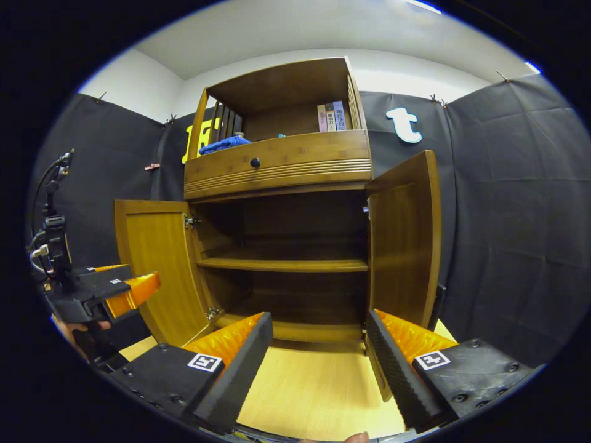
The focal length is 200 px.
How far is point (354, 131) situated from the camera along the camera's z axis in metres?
0.431

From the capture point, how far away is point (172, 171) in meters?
1.053

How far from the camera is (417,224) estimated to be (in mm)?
192

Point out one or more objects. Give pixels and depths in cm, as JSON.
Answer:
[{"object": "blue cloth", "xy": [224, 144], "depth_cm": 56.1}, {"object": "wooden shoe cabinet", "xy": [279, 166], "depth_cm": 47.8}, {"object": "dark knob", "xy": [255, 162], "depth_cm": 47.2}, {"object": "inner shelf", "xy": [282, 264], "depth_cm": 52.2}]

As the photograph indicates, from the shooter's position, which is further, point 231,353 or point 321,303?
point 321,303

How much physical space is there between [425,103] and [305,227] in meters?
1.232

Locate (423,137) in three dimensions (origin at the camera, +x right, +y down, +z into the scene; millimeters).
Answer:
(741, -580, 892)

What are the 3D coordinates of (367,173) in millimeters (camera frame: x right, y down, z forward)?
(164, -129, 423)

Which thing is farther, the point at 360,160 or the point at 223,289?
the point at 223,289

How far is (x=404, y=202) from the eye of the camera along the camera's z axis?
0.225m

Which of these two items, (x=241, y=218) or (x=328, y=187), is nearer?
(x=328, y=187)

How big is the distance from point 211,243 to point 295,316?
0.435 meters

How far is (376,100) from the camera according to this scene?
0.941 meters

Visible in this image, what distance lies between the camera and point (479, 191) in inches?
26.82

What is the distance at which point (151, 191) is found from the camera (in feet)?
3.357

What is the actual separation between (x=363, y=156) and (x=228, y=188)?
0.362 meters

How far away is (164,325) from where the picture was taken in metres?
0.391

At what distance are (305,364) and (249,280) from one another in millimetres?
540
